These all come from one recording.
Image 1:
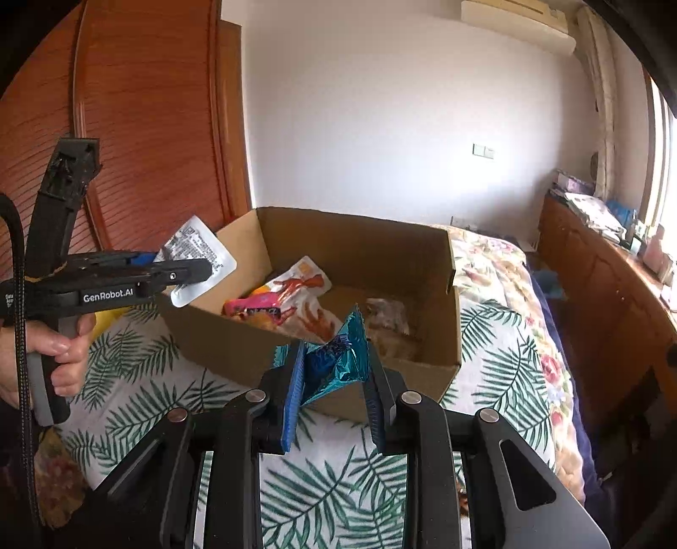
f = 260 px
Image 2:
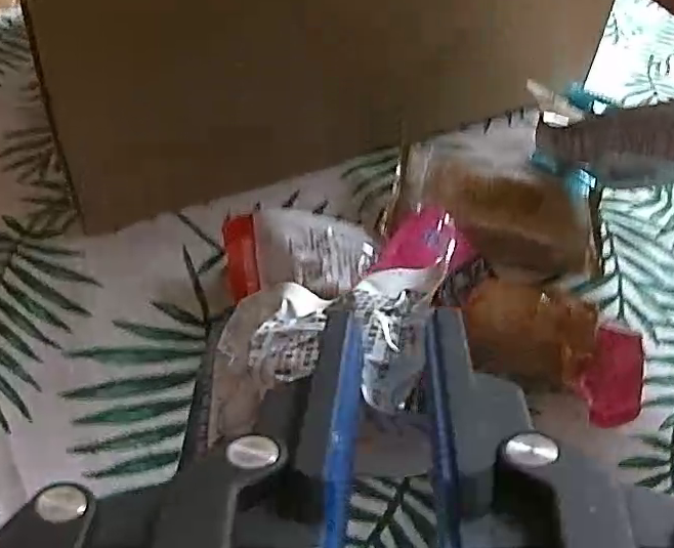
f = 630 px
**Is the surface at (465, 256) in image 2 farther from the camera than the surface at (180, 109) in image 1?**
Nope

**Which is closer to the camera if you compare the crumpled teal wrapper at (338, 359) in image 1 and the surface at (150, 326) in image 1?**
The crumpled teal wrapper at (338, 359) in image 1

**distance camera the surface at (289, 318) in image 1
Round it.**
0.35 m

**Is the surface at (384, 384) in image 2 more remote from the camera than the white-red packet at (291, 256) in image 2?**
Nope

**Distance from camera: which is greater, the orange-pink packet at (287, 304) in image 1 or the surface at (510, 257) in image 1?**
The surface at (510, 257) in image 1

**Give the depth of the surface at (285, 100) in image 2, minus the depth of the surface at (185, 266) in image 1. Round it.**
0.09 m

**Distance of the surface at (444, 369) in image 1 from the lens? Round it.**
0.15 m

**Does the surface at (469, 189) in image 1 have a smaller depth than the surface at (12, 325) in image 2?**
Nope

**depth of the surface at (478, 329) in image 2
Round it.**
0.23 m

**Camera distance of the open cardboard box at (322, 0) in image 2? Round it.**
0.23 m

